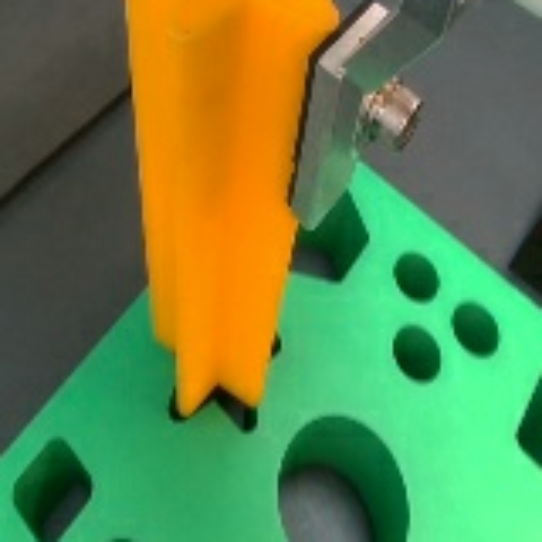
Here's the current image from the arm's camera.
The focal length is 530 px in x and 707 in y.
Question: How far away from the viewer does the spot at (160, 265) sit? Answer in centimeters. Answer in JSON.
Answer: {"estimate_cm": 18.5}

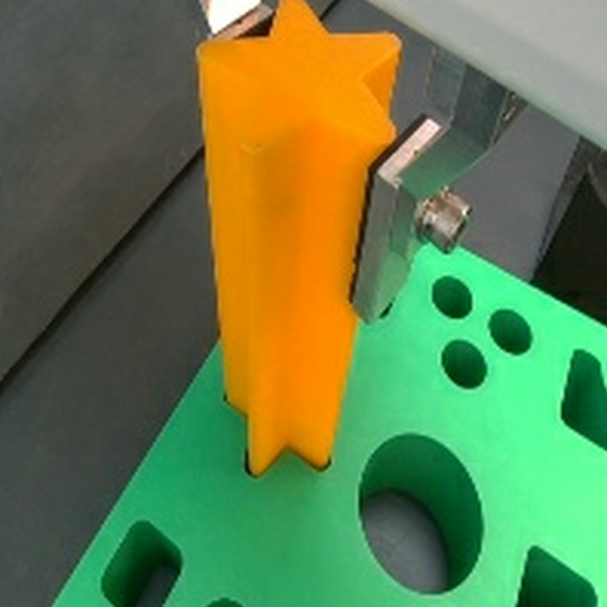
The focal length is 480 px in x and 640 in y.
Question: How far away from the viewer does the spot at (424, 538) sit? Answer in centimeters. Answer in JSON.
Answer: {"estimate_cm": 24.9}

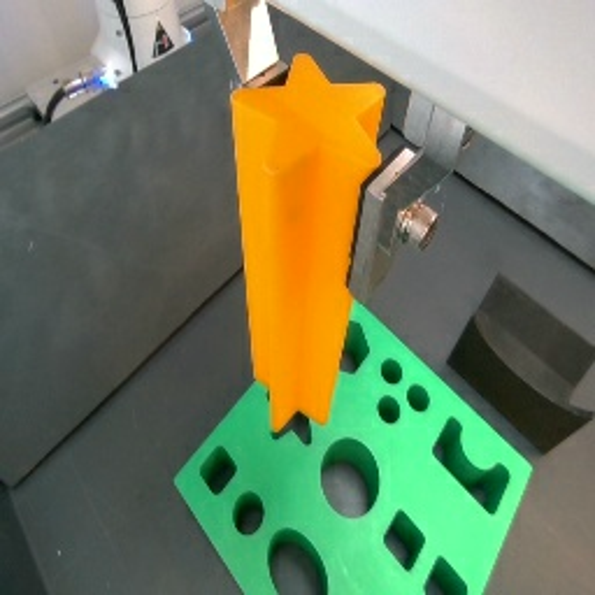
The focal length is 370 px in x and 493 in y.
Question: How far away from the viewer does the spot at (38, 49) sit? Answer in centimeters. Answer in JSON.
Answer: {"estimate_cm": 66.2}

